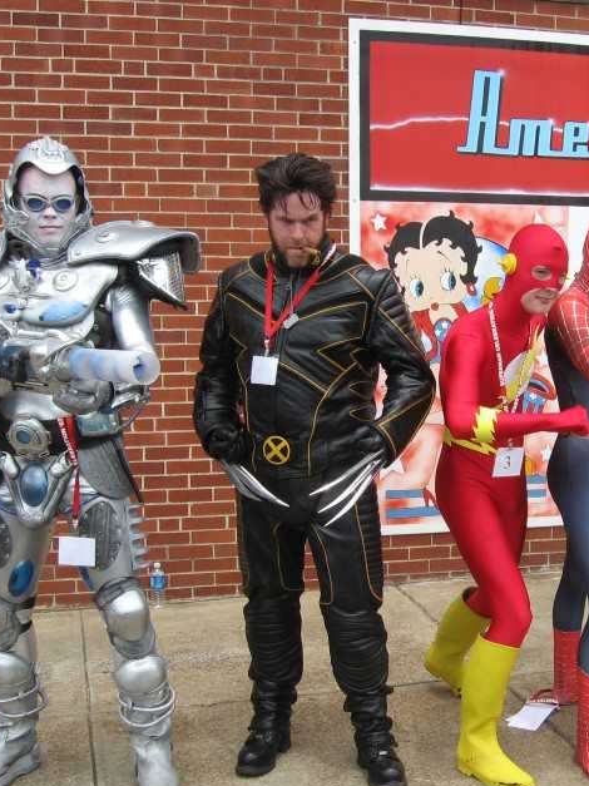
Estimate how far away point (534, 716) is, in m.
3.900
